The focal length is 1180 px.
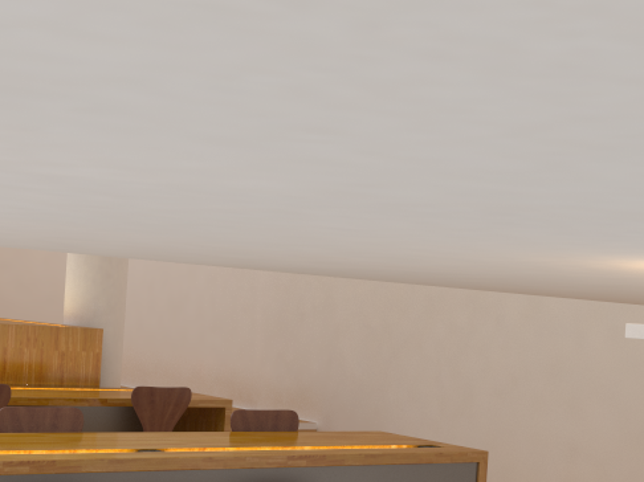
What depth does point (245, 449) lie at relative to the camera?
4726mm

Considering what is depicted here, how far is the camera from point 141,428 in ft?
25.1

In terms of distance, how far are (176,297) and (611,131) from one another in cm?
1001

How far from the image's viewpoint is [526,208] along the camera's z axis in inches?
31.1

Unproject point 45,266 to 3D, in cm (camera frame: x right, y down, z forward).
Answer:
(-265, 25, 1120)

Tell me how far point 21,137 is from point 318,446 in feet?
14.6

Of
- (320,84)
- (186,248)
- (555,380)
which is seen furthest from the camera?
(555,380)

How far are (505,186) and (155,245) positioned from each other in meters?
0.97

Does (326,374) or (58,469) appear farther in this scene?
(326,374)

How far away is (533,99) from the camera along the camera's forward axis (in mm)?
419

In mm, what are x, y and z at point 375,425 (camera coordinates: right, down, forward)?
(370, 1272, 8032)

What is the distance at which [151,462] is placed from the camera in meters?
4.20

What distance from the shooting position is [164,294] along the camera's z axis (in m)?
10.6

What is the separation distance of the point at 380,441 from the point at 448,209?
458 cm

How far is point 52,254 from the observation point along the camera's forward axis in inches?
443

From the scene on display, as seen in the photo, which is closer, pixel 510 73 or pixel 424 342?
pixel 510 73

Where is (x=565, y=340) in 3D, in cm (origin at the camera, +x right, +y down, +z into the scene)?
(140, 58, 677)

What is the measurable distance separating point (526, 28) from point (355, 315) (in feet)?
26.3

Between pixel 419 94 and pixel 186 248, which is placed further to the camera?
pixel 186 248

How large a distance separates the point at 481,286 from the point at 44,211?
1.40 meters

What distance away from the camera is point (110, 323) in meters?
8.06

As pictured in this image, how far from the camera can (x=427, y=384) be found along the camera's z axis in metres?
7.66

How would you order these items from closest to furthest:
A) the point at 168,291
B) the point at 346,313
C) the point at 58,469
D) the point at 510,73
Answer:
1. the point at 510,73
2. the point at 58,469
3. the point at 346,313
4. the point at 168,291
